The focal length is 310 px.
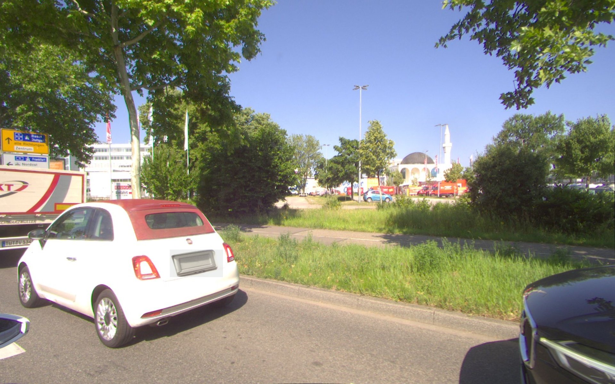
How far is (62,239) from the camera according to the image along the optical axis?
400cm

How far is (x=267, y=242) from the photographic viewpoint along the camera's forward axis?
9943mm

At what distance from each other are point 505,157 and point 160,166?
2089 centimetres

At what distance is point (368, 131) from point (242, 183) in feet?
34.7

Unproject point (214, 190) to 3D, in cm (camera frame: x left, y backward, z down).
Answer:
(585, -1976, -43)

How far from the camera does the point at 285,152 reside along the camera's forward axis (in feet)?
61.6

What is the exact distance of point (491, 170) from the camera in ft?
39.6

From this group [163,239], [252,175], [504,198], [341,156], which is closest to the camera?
[163,239]

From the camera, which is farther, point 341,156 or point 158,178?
point 341,156

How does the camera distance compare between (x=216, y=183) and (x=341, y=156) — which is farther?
(x=341, y=156)

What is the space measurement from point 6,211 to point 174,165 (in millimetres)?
17137

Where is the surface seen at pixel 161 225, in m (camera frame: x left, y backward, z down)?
(1.70, -3.66, 0.31)

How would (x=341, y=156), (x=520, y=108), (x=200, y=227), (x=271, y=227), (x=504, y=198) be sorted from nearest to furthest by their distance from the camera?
(x=200, y=227) → (x=520, y=108) → (x=504, y=198) → (x=271, y=227) → (x=341, y=156)

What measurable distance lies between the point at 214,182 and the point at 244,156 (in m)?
2.30

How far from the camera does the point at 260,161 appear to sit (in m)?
16.9

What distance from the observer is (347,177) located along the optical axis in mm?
38651

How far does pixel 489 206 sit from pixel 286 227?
848cm

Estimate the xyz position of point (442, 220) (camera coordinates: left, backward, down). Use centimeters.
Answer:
(-540, -1260, 85)

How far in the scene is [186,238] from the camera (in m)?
3.76

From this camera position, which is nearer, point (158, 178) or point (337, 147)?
point (158, 178)

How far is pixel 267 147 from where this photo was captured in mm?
17598

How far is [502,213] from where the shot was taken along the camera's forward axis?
1169cm

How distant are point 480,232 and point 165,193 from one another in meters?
21.2
